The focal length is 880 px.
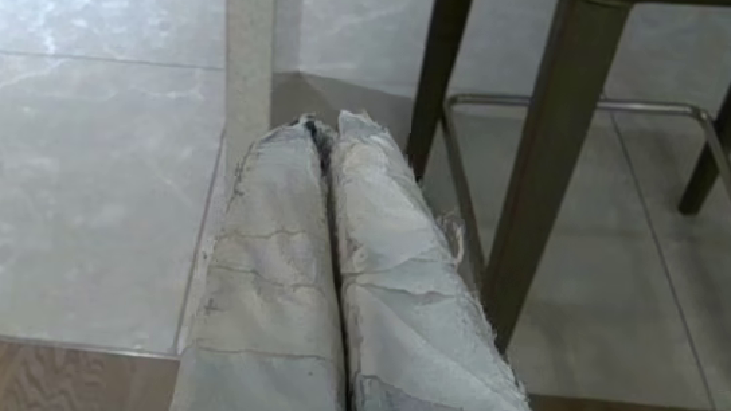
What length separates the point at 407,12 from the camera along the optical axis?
5.254 feet

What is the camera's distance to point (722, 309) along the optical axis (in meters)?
1.125

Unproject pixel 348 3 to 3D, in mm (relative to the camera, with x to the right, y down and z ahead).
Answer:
(-37, -368, 1607)

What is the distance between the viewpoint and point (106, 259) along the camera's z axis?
1055 millimetres

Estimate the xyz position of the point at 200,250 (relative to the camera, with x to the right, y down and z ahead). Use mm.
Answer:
(-211, 57, 1095)

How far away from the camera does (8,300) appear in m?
0.984

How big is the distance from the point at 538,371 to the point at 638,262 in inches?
9.62

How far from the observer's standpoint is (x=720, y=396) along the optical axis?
1020 millimetres

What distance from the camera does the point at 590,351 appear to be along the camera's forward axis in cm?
104.5

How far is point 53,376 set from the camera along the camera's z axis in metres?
0.913

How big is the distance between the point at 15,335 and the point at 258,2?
0.508 meters

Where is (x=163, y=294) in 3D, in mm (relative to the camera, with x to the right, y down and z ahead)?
(-244, 107, 1026)

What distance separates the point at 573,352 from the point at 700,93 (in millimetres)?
646

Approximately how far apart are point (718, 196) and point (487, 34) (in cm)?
49.1

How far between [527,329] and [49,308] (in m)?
0.558

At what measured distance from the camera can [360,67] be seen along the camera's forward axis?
145.1cm

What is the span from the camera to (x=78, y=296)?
1.003 metres
